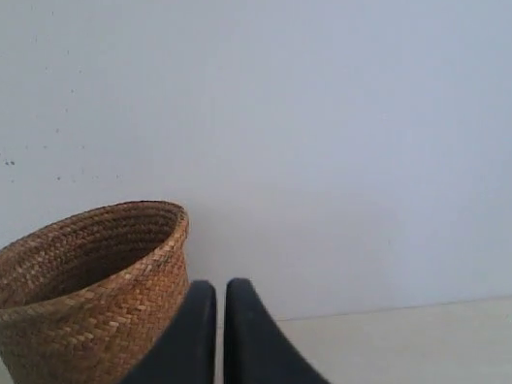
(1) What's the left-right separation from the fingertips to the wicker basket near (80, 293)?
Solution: About 13 cm left, I think.
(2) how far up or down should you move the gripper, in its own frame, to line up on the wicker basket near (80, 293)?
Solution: You'd move 18 cm down.
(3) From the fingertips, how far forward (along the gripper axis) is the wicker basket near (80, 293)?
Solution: Around 28 cm to go.
